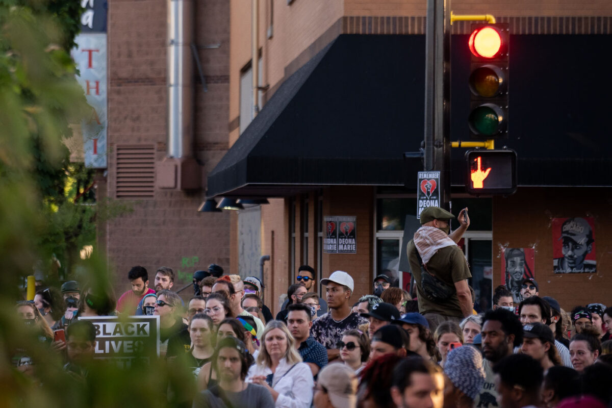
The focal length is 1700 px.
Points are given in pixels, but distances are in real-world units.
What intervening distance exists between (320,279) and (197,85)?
93.6 ft

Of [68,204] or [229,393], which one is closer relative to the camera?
[68,204]

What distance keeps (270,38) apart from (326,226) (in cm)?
1457

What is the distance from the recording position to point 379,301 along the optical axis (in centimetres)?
1902

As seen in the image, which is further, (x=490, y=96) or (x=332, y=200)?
(x=332, y=200)

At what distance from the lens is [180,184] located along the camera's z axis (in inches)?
2297

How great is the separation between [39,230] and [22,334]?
6.3 inches

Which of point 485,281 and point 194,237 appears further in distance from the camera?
point 194,237

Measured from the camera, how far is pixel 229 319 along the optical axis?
50.1 ft

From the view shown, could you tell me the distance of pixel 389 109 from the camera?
26.6 metres

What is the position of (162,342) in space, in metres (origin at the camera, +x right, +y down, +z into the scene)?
(-0.25, 0.24, 2.98)

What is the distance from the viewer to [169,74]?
58.8m

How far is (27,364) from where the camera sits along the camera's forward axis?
2496 mm

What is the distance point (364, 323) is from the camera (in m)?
16.7

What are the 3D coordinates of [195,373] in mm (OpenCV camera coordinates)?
(-190, 291, 2914)

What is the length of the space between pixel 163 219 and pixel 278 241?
2016cm

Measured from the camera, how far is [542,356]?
40.1ft

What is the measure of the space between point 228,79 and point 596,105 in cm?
3531

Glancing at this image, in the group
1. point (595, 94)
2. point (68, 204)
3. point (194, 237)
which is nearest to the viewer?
point (68, 204)

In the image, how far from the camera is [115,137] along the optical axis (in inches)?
2404

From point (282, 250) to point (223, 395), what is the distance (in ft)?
113

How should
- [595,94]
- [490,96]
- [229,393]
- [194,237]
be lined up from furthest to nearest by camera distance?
[194,237] > [595,94] > [490,96] > [229,393]

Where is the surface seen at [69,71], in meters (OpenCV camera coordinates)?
(-0.37, -0.20, 2.62)
